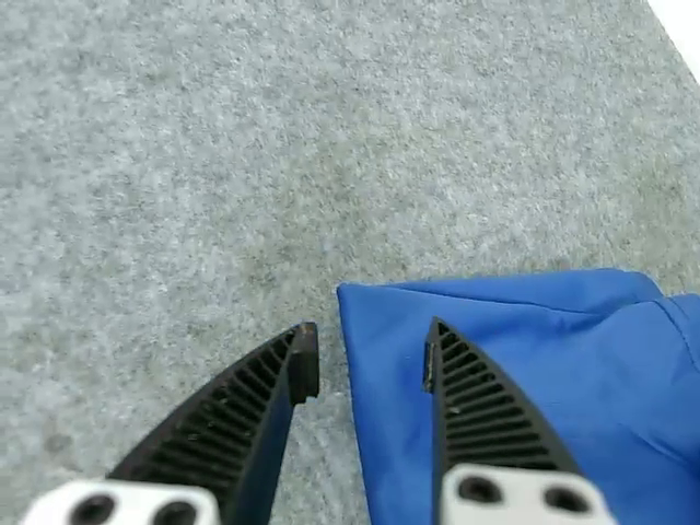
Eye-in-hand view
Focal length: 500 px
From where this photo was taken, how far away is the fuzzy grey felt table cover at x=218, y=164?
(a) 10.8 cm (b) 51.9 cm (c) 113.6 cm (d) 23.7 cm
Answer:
d
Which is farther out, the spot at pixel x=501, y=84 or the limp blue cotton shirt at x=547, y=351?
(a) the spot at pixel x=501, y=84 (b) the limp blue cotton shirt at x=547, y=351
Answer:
a
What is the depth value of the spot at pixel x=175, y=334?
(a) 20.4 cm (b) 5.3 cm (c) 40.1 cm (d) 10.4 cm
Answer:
a
